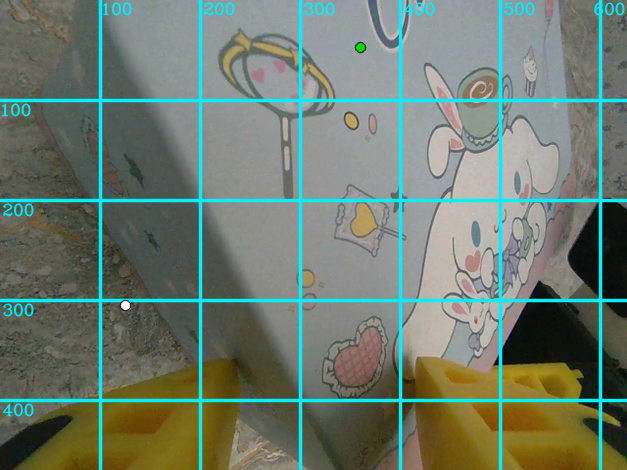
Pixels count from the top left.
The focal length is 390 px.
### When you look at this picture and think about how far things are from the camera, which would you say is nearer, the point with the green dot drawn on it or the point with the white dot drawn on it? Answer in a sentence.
Of the point with the white dot drawn on it and the point with the green dot drawn on it, the one nearer the lens is the point with the green dot drawn on it.

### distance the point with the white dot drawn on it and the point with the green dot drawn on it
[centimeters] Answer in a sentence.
The vector from the point with the white dot drawn on it to the point with the green dot drawn on it has a length of 9.9cm.

